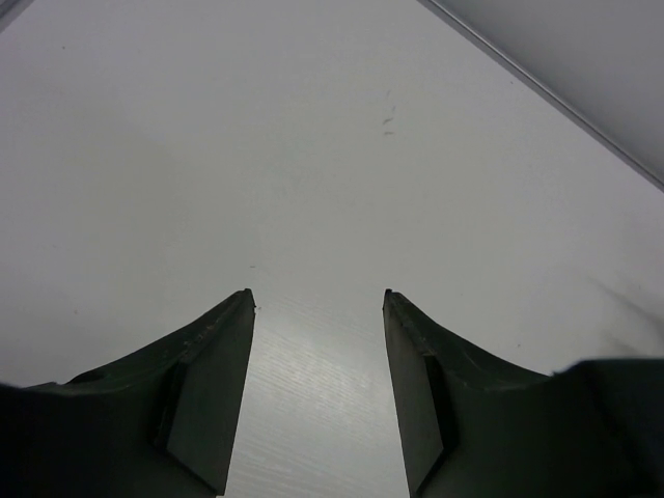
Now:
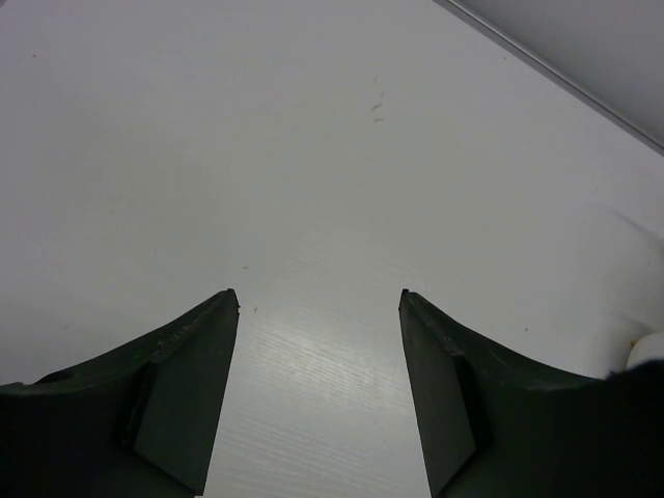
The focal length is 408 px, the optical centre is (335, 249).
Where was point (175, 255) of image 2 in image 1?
[186, 250]
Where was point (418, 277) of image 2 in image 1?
[418, 287]
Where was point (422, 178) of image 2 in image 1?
[427, 192]
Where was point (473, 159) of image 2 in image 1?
[476, 177]
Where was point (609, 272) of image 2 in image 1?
[599, 295]
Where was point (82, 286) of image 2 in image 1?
[94, 274]
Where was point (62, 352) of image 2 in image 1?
[70, 337]
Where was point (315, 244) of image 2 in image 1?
[322, 248]
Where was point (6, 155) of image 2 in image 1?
[29, 141]
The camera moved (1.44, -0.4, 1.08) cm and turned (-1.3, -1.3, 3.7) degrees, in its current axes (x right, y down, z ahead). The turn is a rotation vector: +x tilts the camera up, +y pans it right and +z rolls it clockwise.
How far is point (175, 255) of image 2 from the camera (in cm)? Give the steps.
In image 1: (186, 250)
Lens distortion: small
Without the rotation = (186, 250) rotated by (1.3, 1.3, -3.7) degrees = (196, 250)
Parallax in x = 196 - 175 = 21 px
Pixels from centre = 196 - 335 = -139 px
Depth = (focal length * move right - pixels from centre * move ahead) / parallax = (408 * 1.44 - (-139) * 1.08) / 21 = (587.52 - (-150.12)) / 21 = 737.64 / 21 = 35.1 cm
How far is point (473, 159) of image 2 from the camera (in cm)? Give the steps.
In image 1: (476, 177)
Lens distortion: small
Without the rotation = (476, 177) rotated by (1.3, 1.3, -3.7) degrees = (482, 157)
Parallax in x = 482 - 473 = 9 px, too small to triangulate
Depth by eye: about 49.6 cm
